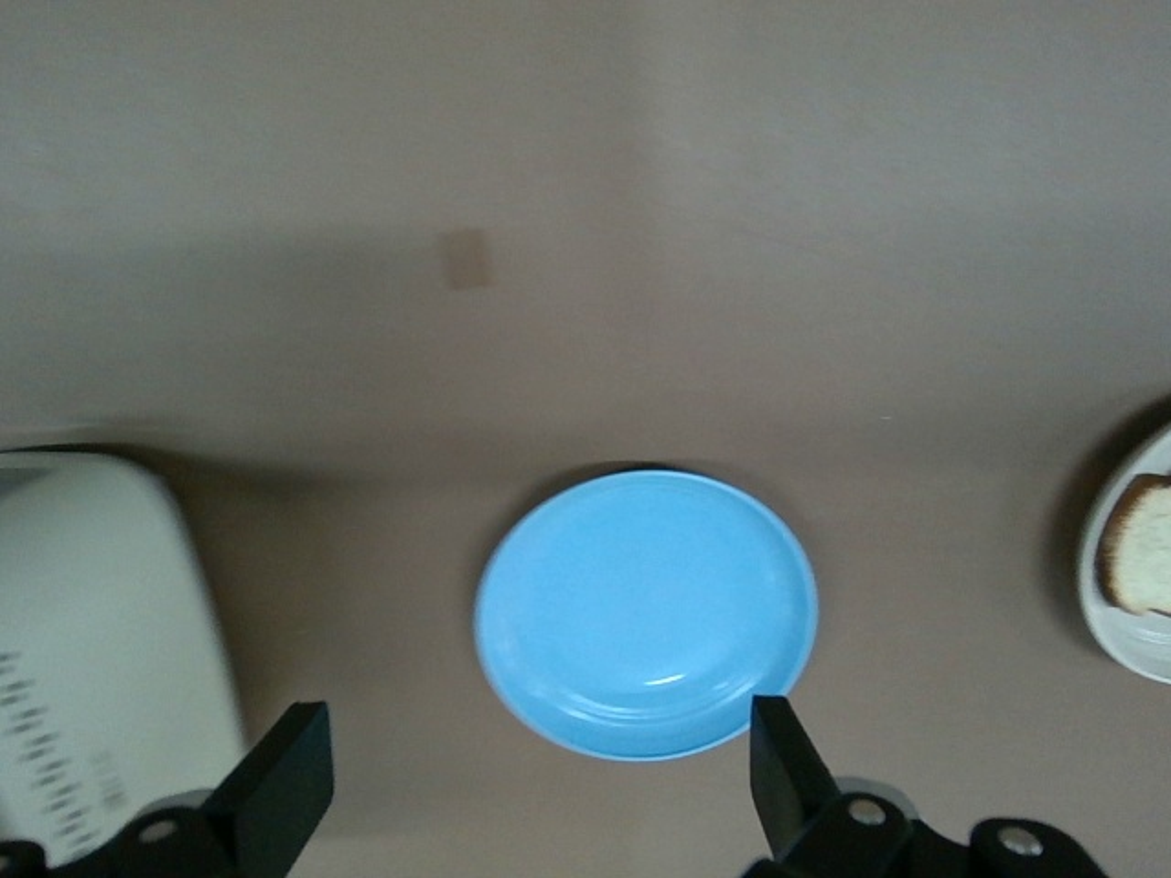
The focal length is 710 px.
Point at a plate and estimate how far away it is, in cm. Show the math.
Location: (648, 602)
Endpoints: (476, 615), (816, 615)
Span in the image = 816 − 476 = 340 px
Real span ≈ 20.1 cm
Depth = focal length × real span ÷ span in the image = 710 × 20.1 ÷ 340 = 42.0 cm
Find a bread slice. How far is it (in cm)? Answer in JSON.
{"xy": [1131, 566], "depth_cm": 42.1}
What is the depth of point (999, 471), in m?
0.417
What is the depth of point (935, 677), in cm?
46.4
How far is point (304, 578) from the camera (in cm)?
42.6
